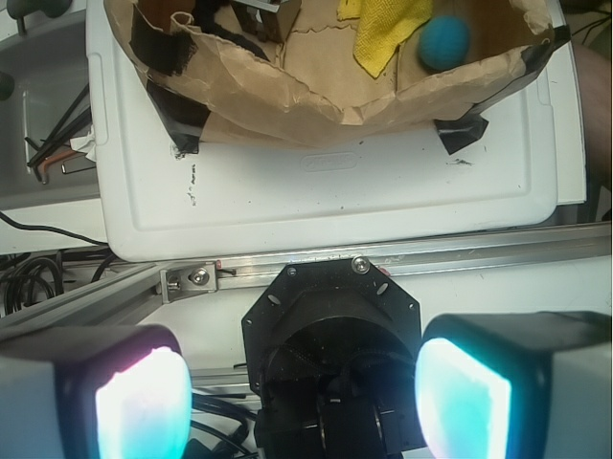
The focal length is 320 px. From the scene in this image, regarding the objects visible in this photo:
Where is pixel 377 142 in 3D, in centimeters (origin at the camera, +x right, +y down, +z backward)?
(7.9, -8.4, -28.4)

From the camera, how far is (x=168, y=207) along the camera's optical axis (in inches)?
11.62

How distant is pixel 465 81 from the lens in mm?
158

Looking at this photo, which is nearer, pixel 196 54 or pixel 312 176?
pixel 196 54

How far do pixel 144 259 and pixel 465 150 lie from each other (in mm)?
314

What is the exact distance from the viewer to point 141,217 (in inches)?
11.67

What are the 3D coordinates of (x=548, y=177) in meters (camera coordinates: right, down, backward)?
(0.238, -0.053, -0.275)

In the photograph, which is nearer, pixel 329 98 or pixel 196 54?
pixel 196 54

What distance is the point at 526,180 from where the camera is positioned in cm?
27.6

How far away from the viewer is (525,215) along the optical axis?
27.7 cm

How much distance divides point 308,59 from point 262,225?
159 mm

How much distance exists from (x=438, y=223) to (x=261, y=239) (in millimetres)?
159

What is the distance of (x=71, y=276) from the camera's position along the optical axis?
12.18 inches

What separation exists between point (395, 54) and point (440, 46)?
0.044 meters

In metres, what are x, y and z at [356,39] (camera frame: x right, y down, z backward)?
(0.059, -0.174, -0.274)

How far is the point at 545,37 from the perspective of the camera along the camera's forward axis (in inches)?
5.86

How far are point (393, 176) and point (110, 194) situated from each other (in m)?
0.265

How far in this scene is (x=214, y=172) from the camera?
29.4cm

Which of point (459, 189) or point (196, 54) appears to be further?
point (459, 189)

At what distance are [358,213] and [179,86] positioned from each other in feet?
0.582

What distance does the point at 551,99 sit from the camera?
0.907 ft
